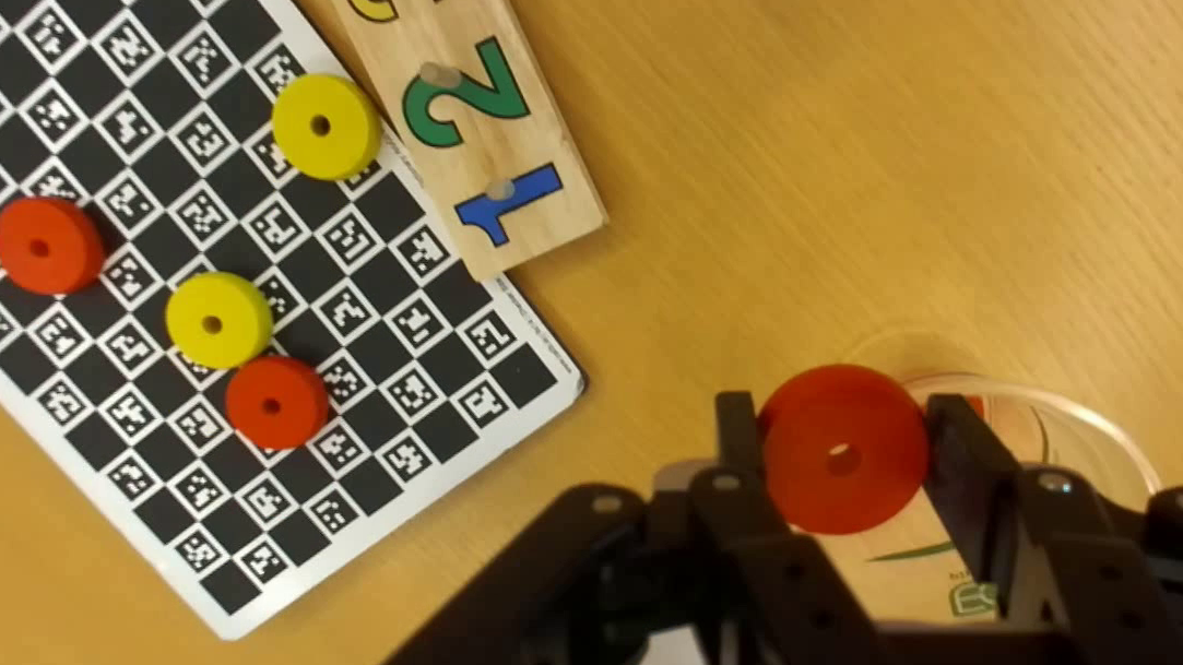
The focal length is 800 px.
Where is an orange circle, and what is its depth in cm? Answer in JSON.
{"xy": [51, 256], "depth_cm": 29.8}
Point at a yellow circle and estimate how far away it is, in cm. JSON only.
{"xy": [328, 127], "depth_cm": 28.9}
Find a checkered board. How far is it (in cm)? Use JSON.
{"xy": [157, 39], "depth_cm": 28.7}
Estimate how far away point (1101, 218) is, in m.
0.28
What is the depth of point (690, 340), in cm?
30.6
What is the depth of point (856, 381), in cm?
16.2
